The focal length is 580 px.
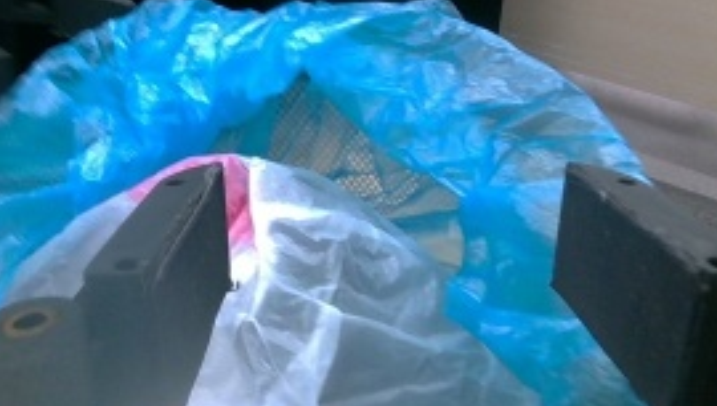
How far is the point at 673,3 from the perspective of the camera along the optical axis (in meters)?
1.422

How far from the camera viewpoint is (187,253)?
0.081 m

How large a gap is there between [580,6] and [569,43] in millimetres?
115

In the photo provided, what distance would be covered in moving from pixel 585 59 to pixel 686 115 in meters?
0.501

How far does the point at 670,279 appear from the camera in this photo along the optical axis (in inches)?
2.94

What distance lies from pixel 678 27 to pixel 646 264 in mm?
1627

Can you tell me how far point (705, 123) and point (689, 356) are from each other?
2.101 m

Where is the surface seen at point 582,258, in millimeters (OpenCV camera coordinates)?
(36, 9, 95)

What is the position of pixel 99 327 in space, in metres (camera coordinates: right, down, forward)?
(-0.031, 0.015, 0.069)

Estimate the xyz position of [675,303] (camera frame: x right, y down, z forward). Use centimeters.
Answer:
(4.0, 1.3, 7.4)

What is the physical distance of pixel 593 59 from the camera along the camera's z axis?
1.648 meters

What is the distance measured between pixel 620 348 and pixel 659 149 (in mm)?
1912

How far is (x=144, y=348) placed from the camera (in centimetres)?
7.1

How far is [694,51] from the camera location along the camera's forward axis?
1444 mm

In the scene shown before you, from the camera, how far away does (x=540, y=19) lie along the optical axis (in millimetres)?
1714

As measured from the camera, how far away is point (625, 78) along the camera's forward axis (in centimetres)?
161.2

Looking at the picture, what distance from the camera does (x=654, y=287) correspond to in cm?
7.8
